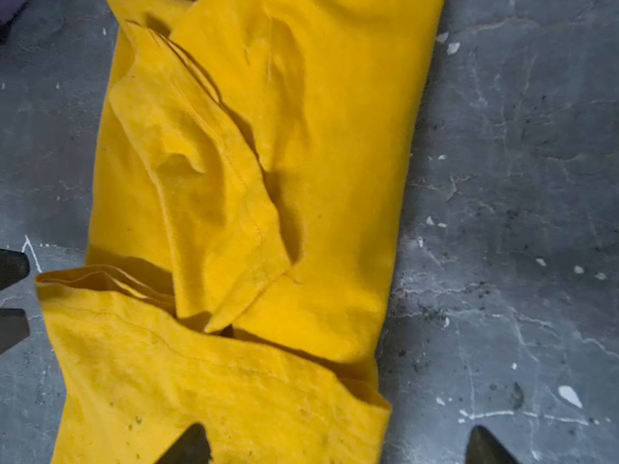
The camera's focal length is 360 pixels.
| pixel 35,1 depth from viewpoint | 30.6 cm |
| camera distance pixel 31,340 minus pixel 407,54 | 14.3 cm |
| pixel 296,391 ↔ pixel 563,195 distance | 13.7 cm |
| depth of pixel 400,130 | 15.3 cm |
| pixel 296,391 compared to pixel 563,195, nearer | pixel 563,195 |
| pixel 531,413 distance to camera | 14.0 cm |
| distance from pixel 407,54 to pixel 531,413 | 14.9 cm |
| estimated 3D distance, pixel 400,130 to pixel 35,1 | 31.9 cm |
